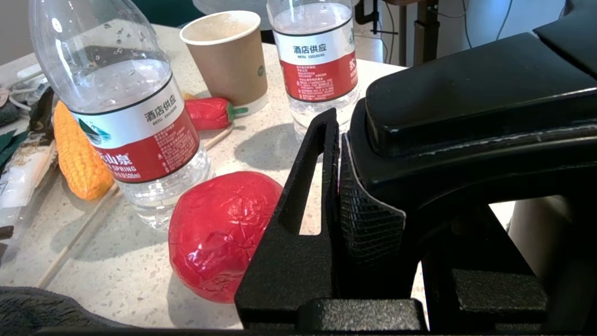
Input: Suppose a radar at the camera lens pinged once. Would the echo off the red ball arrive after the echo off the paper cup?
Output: No
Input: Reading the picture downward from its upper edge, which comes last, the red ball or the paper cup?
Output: The red ball
